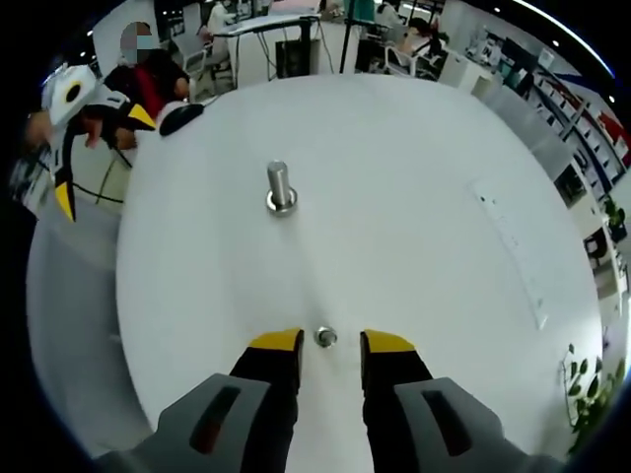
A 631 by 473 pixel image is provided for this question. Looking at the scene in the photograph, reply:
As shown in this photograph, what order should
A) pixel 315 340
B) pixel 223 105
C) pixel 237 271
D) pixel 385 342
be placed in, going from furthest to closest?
pixel 223 105
pixel 237 271
pixel 315 340
pixel 385 342

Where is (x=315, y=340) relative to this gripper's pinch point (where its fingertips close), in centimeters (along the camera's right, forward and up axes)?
(-1.2, 5.8, -3.2)

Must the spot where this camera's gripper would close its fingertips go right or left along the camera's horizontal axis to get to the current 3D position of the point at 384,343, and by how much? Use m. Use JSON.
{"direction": "right", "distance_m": 0.025}

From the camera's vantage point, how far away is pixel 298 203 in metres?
0.247

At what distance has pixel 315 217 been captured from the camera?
24.0 centimetres

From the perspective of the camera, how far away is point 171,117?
0.966 ft

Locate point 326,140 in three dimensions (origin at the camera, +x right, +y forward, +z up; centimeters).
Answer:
(0.5, 30.1, 15.9)

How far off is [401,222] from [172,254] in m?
0.287

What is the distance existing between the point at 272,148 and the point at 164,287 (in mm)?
245

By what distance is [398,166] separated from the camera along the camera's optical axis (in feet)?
0.948

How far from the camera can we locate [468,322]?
19.5 centimetres

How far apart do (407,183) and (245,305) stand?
0.260 m

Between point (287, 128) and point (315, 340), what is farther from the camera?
point (287, 128)

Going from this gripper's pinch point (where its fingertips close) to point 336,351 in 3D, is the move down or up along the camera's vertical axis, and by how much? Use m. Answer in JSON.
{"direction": "down", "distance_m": 0.043}

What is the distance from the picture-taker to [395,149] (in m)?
0.306

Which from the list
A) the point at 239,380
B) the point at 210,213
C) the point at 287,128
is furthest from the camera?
the point at 287,128

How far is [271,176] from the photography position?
0.615 ft

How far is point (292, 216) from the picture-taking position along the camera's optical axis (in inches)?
9.40

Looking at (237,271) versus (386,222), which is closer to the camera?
(237,271)

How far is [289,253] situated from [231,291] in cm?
7.4

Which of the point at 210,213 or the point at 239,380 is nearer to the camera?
the point at 239,380

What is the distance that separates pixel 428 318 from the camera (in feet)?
0.646

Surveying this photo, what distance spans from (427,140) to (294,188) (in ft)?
0.913

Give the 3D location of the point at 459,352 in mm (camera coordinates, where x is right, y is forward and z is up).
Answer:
(158, 179, -128)

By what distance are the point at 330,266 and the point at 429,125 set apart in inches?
15.05

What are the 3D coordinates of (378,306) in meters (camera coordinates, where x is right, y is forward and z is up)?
(0.056, 0.201, -0.067)

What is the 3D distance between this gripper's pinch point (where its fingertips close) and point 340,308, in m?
0.074
